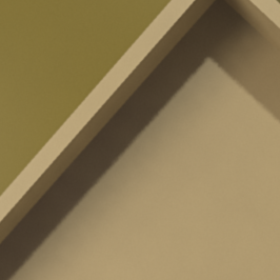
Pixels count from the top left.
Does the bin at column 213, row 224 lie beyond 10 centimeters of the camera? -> Yes
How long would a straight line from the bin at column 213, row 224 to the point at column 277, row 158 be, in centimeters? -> Best guess: 3.8 centimeters.
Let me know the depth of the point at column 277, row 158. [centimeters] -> Looks like 24.0 centimeters.
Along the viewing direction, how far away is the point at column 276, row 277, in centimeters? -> 24.5 centimeters, roughly.
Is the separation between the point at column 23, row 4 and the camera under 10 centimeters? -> No
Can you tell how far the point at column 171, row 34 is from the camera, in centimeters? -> Looks like 20.6 centimeters.
